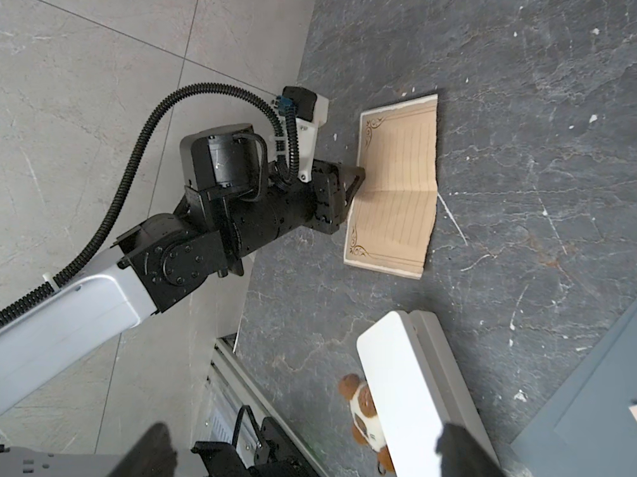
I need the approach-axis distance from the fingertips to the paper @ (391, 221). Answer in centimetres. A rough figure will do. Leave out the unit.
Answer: 37
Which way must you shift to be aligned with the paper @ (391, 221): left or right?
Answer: right
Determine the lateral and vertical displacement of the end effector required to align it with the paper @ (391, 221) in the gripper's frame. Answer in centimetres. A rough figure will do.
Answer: 9 right / 15 down
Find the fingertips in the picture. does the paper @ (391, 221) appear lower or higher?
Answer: higher
